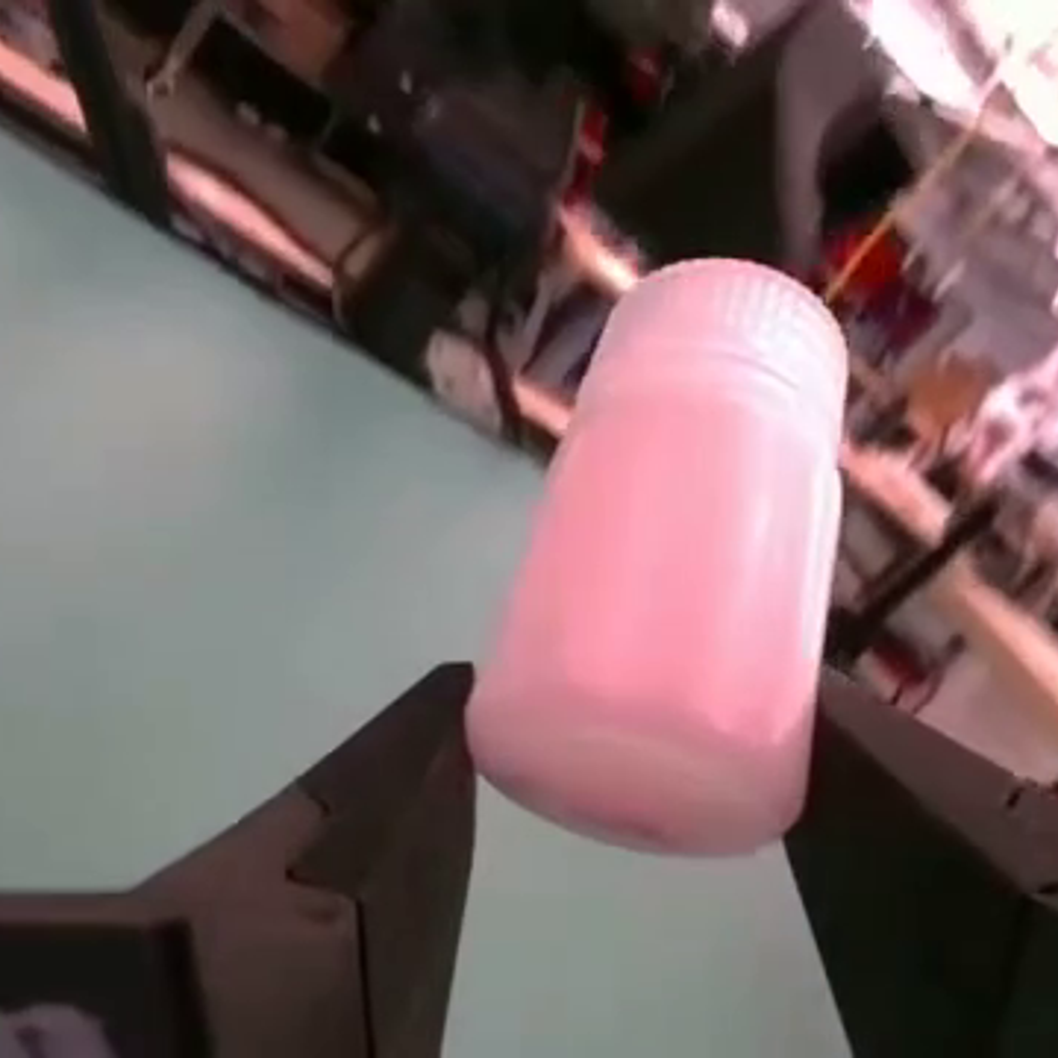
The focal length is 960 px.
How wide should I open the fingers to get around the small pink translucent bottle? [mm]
around 31 millimeters
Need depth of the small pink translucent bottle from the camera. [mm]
around 84 millimeters
